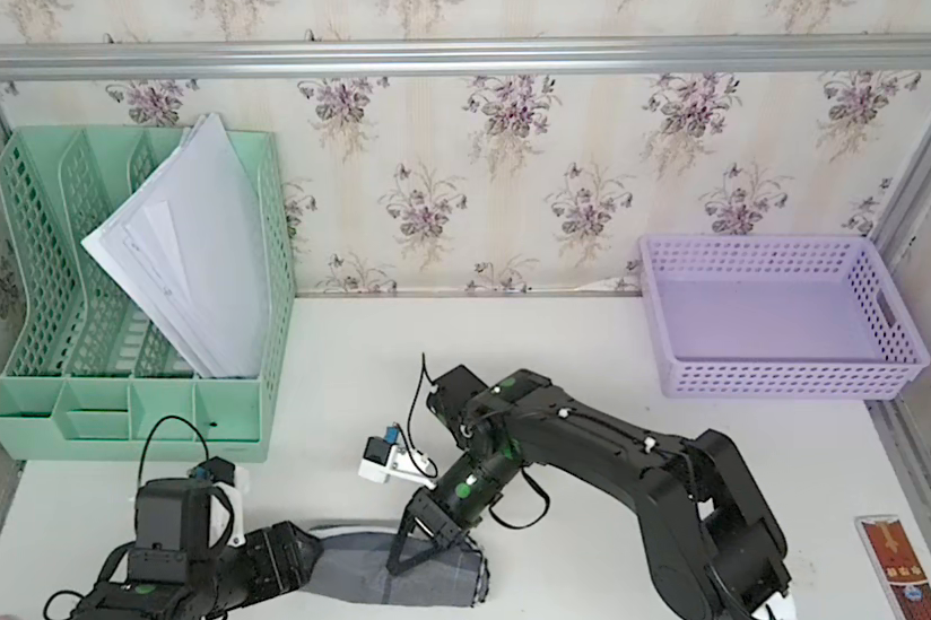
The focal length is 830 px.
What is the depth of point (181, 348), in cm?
100.8
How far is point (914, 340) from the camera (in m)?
1.082
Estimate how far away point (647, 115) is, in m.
1.065
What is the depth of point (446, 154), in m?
1.103
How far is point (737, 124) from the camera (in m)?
1.074
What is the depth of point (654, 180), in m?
1.142
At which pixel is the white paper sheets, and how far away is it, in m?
(183, 241), 0.970 m
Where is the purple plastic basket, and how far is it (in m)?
(731, 315), 1.235 m
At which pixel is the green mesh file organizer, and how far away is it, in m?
(103, 373), 1.126 m
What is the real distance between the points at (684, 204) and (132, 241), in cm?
73.8
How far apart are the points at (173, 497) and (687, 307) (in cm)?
82.7
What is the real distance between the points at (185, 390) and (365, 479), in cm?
27.9
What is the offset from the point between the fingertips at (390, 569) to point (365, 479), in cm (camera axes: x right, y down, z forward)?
-2.7, -10.0, -0.6
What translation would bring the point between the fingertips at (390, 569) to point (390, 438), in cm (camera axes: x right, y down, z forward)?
0.0, -14.4, 0.1
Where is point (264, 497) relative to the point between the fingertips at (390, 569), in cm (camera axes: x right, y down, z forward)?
-17.4, -5.3, 17.6
